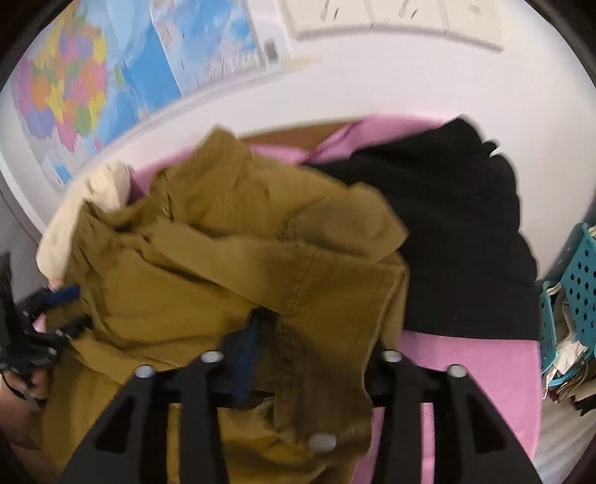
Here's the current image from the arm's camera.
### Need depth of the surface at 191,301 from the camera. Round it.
approximately 0.14 m

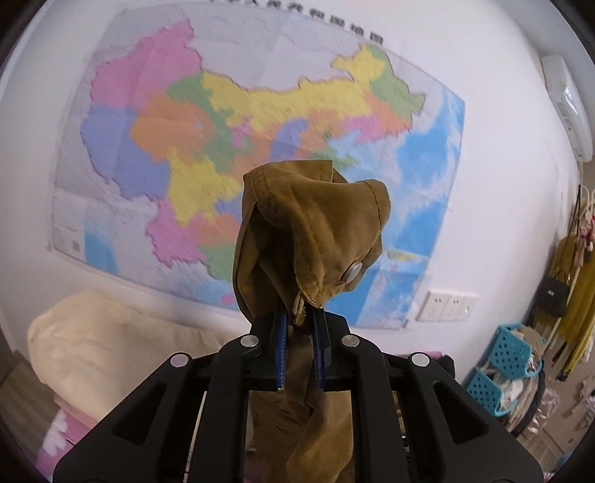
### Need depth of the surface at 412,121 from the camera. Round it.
approximately 0.36 m

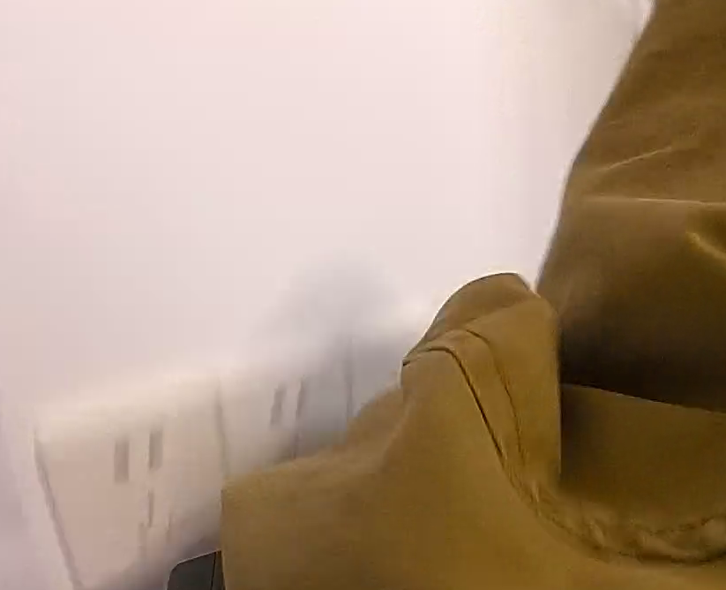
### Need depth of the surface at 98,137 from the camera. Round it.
approximately 0.19 m

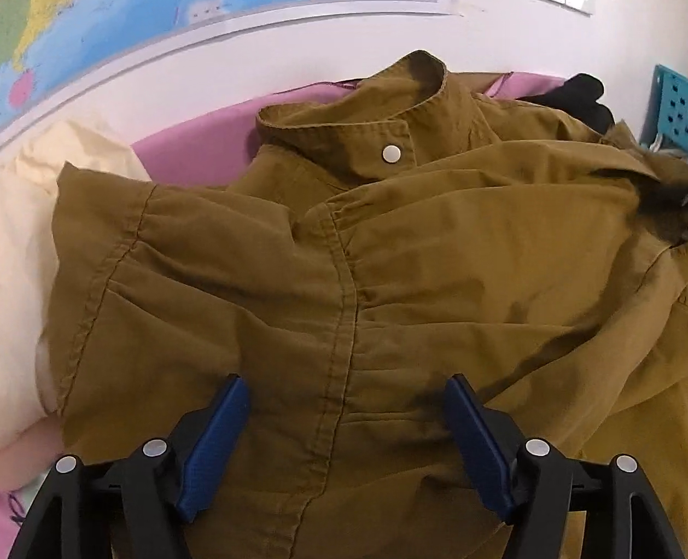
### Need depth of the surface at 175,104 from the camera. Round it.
approximately 0.25 m

